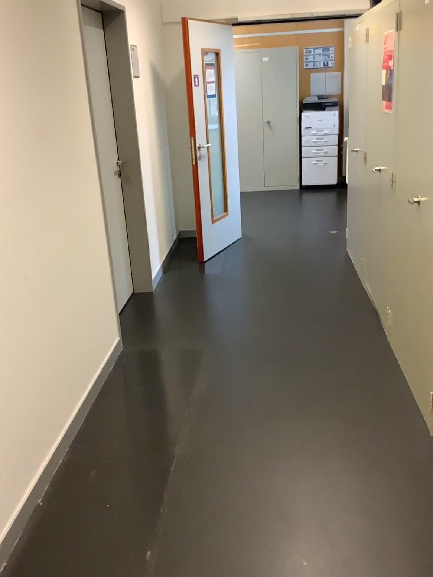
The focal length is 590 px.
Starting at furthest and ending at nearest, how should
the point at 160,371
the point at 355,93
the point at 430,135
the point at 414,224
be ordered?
the point at 355,93, the point at 160,371, the point at 414,224, the point at 430,135

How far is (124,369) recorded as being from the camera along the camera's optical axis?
11.0 ft

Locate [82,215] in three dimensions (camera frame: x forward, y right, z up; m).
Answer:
(3.03, -0.68, 0.37)

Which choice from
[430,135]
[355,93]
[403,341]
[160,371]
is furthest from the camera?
[355,93]

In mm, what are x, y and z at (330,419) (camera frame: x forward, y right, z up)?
(2760, 532, -608)

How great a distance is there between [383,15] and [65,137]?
1.92 m

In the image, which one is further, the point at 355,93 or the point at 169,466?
the point at 355,93

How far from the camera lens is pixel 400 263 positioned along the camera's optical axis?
307 cm

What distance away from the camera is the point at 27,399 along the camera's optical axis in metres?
2.28

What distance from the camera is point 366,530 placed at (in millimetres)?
2073

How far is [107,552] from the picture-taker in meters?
2.06

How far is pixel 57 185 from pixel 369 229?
7.53 ft

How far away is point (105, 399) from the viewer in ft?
9.98

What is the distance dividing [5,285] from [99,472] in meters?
0.91

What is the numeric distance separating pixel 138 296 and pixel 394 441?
8.00 feet

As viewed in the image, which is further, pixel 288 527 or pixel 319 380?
pixel 319 380

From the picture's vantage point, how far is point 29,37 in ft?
7.77

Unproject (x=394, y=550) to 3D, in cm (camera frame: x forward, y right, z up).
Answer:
(198, 59, -87)

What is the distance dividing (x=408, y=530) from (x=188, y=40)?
13.4ft

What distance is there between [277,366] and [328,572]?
1.46m

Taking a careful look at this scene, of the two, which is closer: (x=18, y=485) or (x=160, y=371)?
(x=18, y=485)

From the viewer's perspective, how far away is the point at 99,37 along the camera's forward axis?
391cm

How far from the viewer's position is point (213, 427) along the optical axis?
2759 millimetres
